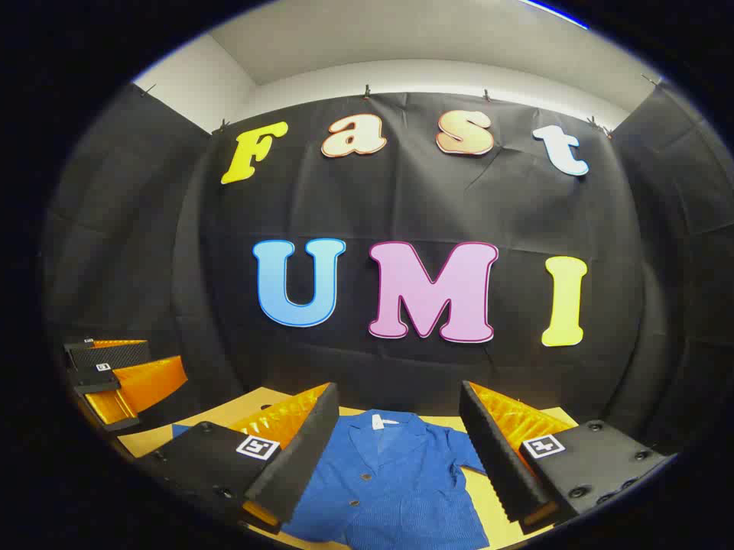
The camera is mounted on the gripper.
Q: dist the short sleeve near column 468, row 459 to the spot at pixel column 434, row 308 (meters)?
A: They're about 0.486 meters apart.
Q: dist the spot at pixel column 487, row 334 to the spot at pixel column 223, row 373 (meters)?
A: They're about 0.959 meters apart.
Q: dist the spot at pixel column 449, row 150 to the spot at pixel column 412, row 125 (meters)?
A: They're about 0.191 meters apart.
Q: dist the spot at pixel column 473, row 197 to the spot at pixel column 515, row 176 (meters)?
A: They're about 0.192 meters apart.
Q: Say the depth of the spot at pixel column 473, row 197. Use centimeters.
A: That's 66.8 centimeters.
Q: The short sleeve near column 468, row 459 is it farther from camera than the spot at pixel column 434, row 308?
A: no
